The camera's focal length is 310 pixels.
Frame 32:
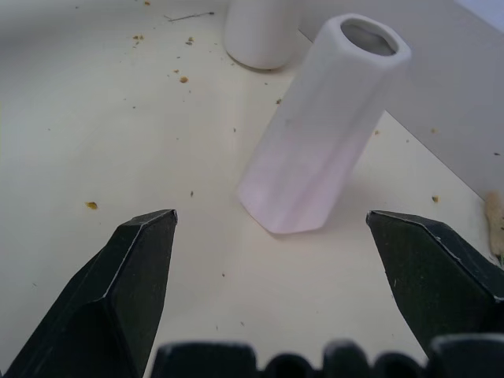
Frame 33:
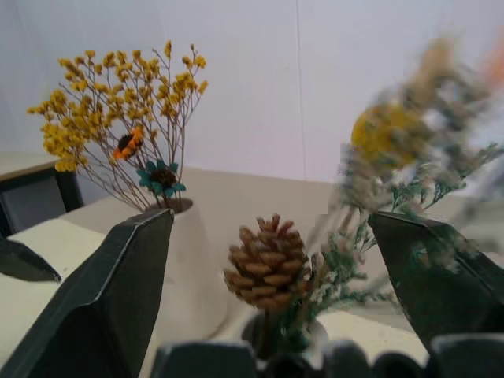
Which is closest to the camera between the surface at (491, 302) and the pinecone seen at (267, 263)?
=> surface at (491, 302)
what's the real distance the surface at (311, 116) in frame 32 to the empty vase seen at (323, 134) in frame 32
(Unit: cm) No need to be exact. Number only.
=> 1
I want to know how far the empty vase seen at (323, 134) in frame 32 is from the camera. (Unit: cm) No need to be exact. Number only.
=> 17
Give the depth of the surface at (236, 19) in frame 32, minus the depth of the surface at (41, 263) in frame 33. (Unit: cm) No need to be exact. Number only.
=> 11
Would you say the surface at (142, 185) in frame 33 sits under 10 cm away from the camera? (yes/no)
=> no
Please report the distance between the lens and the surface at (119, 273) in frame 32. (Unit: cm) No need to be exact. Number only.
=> 6
